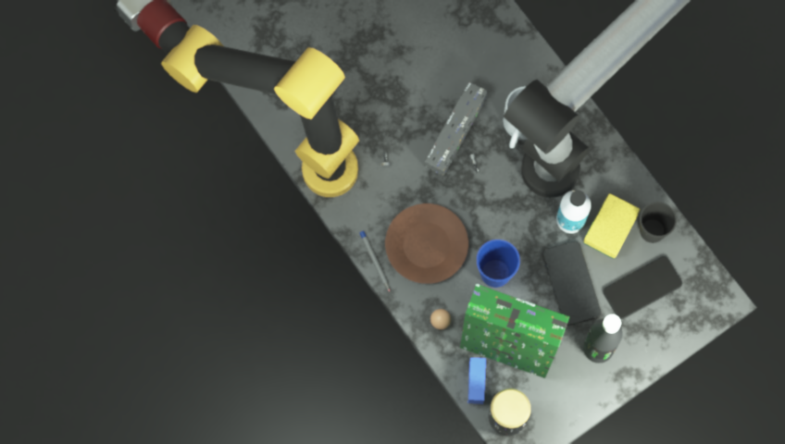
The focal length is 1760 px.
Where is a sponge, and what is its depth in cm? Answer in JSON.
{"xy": [611, 226], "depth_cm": 344.9}
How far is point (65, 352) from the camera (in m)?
4.325
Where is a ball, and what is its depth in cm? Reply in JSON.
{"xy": [441, 319], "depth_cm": 339.5}
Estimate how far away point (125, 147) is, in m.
4.468
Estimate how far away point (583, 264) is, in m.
3.456
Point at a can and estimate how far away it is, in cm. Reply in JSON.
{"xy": [509, 412], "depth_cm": 327.5}
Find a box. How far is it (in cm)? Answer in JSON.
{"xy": [512, 331], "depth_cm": 312.4}
